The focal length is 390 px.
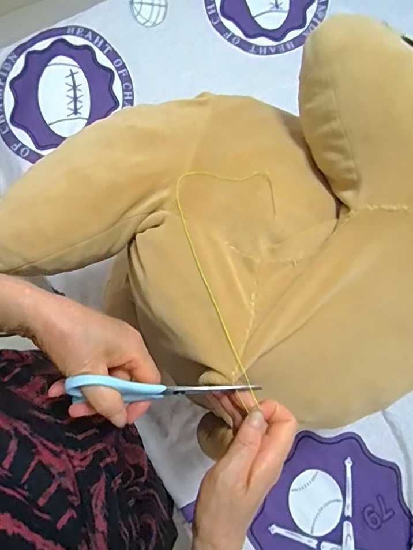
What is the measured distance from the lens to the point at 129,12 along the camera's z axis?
986 mm

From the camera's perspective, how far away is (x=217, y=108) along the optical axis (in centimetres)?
46.0

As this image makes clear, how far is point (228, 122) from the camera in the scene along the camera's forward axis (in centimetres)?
45.2

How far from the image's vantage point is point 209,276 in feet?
1.23

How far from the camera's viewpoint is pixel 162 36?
3.302 feet

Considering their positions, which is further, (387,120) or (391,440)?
(391,440)

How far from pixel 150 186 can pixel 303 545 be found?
2.341 ft

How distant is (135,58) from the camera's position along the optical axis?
993 mm

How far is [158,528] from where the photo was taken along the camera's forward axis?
0.47m

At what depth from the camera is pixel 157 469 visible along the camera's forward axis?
0.74 m

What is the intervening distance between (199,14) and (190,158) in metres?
0.81

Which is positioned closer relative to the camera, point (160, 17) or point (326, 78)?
point (326, 78)

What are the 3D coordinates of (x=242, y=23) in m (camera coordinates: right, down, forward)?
(0.095, -0.661, 1.033)

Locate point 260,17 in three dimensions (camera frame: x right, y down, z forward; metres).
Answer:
(0.142, -0.680, 1.036)

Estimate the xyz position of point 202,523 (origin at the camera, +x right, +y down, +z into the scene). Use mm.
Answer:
(-3, 187, 295)

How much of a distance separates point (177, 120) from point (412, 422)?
0.74 m

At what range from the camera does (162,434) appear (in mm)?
767

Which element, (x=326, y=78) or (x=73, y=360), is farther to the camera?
(x=326, y=78)

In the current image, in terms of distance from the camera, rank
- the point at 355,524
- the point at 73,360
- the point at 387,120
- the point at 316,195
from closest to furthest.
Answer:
the point at 73,360, the point at 387,120, the point at 316,195, the point at 355,524

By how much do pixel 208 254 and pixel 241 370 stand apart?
11.4 cm

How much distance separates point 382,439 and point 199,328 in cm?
60.2

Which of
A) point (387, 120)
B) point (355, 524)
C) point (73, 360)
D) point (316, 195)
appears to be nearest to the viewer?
point (73, 360)

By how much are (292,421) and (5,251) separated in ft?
1.05
